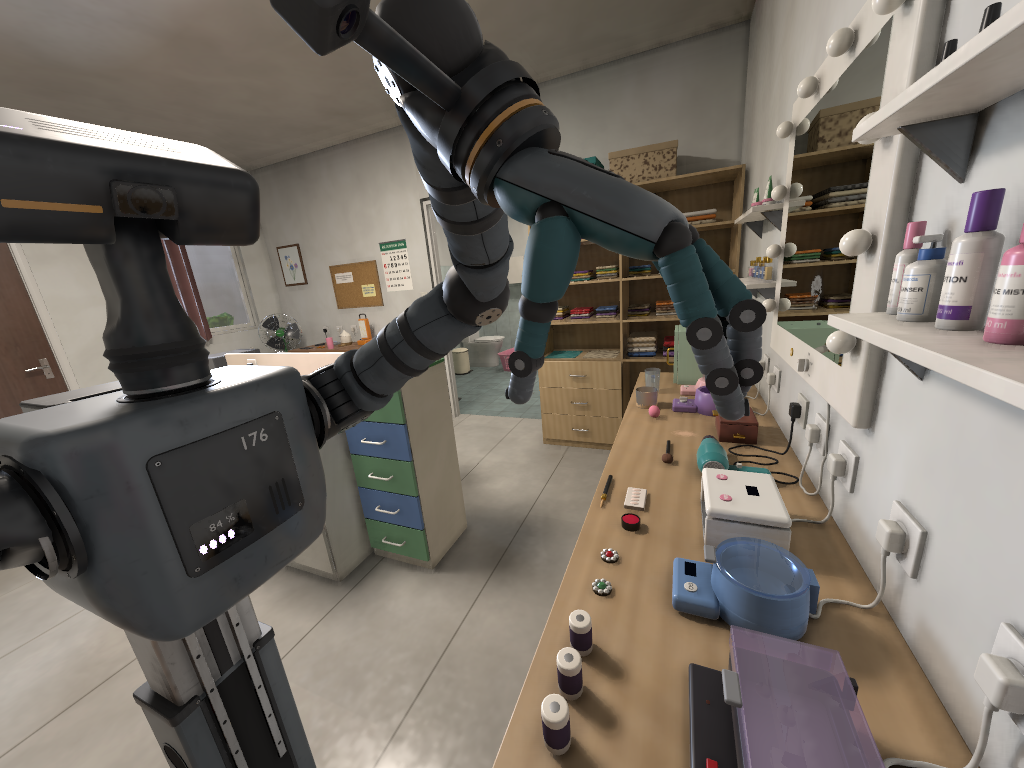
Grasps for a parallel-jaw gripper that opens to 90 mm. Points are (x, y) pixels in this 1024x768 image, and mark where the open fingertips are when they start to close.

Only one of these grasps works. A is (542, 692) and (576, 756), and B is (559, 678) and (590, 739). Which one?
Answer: A

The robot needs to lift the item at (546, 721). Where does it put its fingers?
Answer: [[534, 724], [576, 723]]

